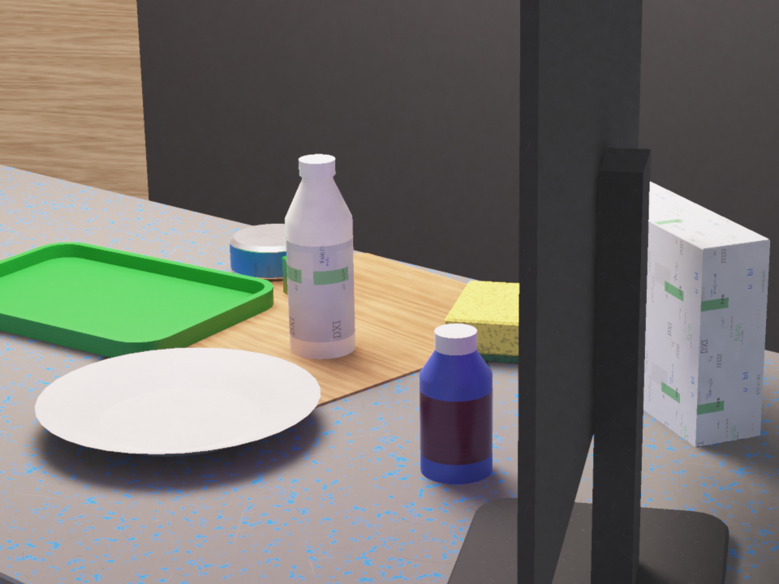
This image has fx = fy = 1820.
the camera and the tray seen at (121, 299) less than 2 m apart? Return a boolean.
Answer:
true
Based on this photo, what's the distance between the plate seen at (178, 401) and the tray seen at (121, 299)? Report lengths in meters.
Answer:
0.27
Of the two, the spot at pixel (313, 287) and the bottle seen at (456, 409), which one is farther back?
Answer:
spot at pixel (313, 287)
